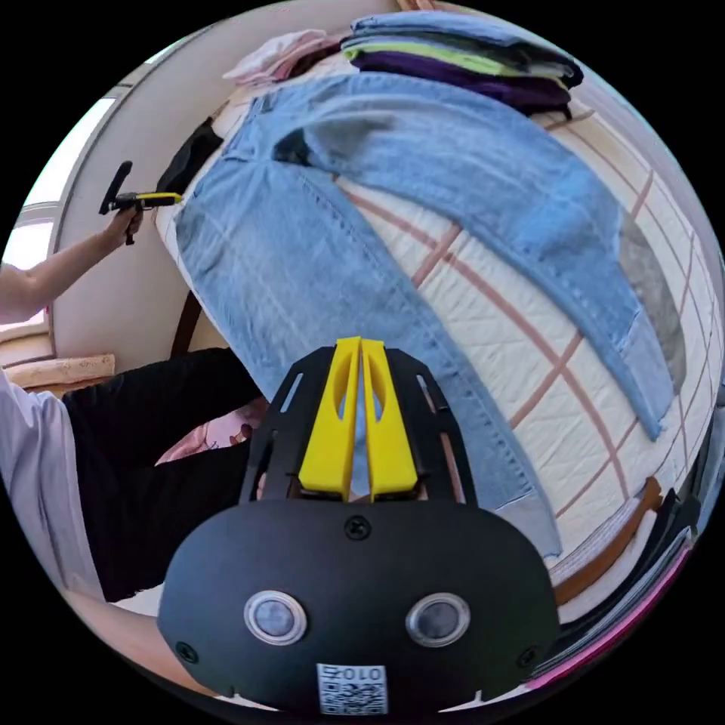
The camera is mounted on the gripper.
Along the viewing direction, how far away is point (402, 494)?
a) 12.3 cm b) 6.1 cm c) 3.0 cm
b) 6.1 cm
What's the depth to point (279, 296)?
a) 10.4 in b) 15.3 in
a) 10.4 in
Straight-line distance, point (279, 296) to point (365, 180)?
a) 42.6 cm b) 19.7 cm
b) 19.7 cm
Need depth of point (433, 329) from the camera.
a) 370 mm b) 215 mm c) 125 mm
b) 215 mm
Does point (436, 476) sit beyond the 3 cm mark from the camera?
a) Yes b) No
a) Yes
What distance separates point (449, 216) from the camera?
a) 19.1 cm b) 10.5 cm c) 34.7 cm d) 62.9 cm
a) 19.1 cm
